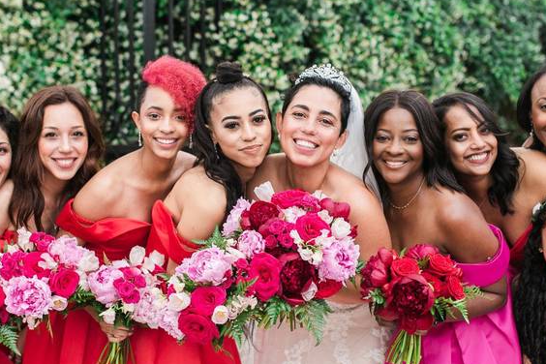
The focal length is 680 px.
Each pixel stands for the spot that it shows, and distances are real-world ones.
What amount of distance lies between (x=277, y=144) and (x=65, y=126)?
10.4 ft

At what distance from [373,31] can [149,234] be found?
13.8 ft

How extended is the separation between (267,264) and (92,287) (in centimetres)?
74

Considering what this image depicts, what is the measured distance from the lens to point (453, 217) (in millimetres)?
2957

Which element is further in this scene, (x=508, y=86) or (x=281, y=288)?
(x=508, y=86)

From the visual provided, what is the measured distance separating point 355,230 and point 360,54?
13.0ft

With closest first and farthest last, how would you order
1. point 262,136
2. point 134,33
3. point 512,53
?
point 262,136
point 134,33
point 512,53

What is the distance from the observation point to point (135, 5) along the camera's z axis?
5.77 metres

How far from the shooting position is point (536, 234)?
10.1ft

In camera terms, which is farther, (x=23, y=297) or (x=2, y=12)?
(x=2, y=12)

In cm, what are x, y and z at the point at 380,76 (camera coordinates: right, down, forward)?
(102, -99, 652)

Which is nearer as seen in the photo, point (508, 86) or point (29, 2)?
point (29, 2)

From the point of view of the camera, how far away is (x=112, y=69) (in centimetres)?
577

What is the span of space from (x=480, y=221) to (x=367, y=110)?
0.75m

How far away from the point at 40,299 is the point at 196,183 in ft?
2.61

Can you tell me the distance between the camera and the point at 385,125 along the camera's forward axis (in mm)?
3108

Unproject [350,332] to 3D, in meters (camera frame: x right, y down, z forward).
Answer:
(0.36, 0.69, 3.09)

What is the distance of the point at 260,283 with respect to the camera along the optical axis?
2422mm

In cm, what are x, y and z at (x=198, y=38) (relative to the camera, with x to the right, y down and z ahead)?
(-63, -121, 581)

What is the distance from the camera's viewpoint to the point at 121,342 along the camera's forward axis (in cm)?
281

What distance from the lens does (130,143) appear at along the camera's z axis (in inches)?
202

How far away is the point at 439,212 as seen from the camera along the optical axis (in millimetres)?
3010

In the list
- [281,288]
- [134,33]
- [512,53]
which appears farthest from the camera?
[512,53]
